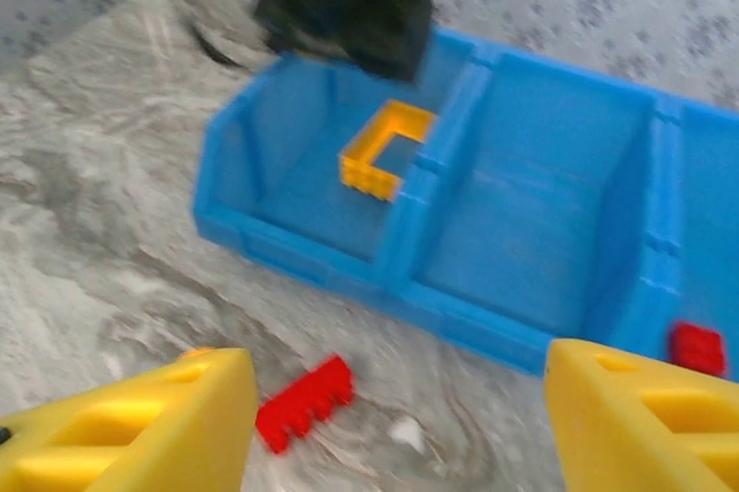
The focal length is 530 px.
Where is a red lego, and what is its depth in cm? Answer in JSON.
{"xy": [325, 387], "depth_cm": 31.9}
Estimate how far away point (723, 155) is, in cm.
43.1
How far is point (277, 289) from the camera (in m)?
0.400
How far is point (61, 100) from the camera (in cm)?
53.0
